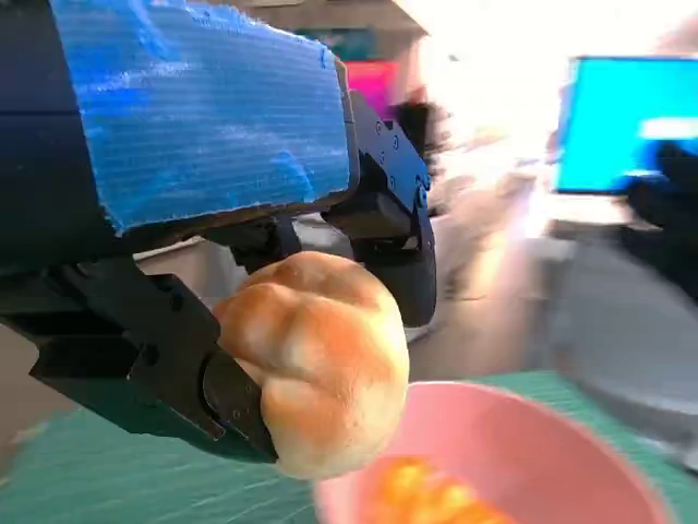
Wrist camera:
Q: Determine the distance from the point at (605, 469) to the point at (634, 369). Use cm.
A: ~80.3 cm
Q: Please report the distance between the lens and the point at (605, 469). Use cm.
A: ~27.9 cm
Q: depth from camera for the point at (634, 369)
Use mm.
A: ~931 mm
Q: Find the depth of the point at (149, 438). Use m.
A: ~0.395 m
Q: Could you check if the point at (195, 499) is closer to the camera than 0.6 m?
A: Yes
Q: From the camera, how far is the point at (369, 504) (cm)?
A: ~27.7 cm
